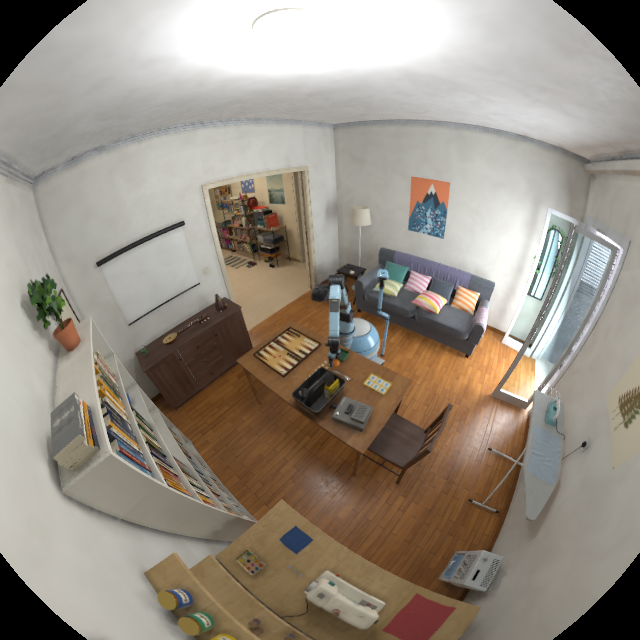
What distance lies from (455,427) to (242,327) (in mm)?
2809

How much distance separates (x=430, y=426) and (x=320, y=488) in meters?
1.13

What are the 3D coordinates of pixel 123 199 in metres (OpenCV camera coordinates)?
(-1.912, -1.173, 1.547)

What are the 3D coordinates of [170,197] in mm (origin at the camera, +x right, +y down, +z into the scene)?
(-1580, -1295, 1941)

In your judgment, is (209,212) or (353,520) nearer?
(353,520)

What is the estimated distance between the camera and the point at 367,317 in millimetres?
3766

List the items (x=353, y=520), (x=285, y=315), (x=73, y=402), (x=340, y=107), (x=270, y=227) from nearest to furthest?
(x=73, y=402)
(x=353, y=520)
(x=340, y=107)
(x=285, y=315)
(x=270, y=227)

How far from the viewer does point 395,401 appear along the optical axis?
5.528 ft

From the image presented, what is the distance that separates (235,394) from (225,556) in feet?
6.59

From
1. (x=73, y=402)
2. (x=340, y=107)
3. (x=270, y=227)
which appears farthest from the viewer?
(x=270, y=227)

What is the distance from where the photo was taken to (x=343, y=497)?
1.72 m

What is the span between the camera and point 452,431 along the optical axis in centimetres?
209.8

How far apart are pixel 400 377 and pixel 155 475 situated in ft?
5.93

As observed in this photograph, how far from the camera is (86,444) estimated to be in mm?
385

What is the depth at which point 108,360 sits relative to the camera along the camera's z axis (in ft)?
3.96

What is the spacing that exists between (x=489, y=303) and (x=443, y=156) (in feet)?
7.64

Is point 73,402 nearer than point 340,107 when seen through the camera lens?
Yes

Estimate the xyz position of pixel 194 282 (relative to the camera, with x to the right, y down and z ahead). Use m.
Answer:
(-1.515, -0.453, 2.582)

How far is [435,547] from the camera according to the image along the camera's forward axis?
118.8 centimetres

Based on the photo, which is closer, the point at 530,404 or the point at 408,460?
the point at 408,460

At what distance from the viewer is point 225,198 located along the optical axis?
624.2 cm

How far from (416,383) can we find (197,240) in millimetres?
3115

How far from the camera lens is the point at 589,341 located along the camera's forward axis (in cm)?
115.3
